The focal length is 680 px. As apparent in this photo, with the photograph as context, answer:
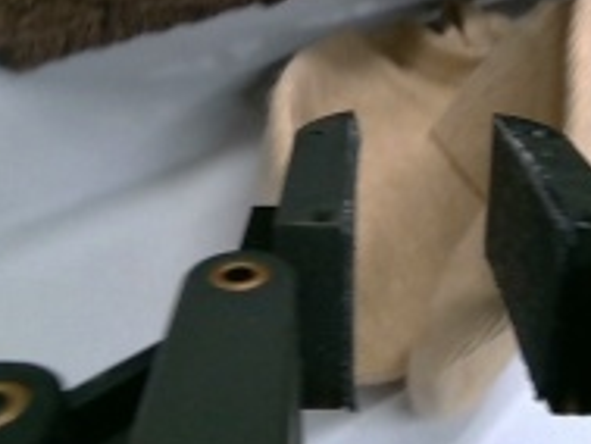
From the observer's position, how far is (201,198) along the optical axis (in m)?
0.15

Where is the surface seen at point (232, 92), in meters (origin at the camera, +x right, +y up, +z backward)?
(-0.015, 0.033, -0.171)

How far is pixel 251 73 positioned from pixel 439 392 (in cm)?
9.4

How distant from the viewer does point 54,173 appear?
0.14 metres

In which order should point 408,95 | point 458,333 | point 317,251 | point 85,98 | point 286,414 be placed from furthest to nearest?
point 408,95 > point 85,98 > point 458,333 > point 317,251 > point 286,414

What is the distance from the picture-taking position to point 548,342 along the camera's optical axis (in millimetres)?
77

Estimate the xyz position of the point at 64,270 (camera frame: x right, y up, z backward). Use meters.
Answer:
(-0.042, -0.009, -0.129)

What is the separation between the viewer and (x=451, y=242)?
155 mm

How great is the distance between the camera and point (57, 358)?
0.393 ft

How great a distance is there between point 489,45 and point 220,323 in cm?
16.6

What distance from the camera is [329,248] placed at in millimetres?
77

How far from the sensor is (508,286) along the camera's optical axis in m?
0.09

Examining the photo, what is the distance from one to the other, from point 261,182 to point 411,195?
1.43 inches

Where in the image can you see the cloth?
(508, 101)

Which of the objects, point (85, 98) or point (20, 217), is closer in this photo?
point (20, 217)

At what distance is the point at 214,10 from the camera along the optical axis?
18.1 cm

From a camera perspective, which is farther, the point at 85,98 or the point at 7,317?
the point at 85,98

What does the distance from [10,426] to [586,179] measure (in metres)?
0.07
